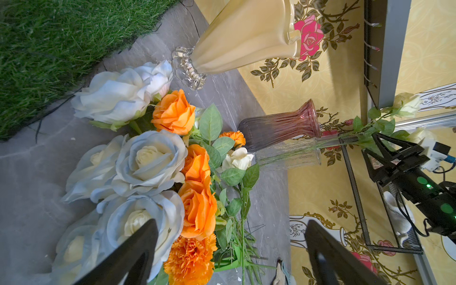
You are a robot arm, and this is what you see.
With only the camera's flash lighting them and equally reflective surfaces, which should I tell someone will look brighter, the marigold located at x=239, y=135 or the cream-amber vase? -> The cream-amber vase.
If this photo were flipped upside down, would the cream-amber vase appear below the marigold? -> Yes.
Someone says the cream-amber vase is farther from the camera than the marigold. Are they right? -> No.
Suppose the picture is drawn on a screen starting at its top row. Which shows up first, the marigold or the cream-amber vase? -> The cream-amber vase.
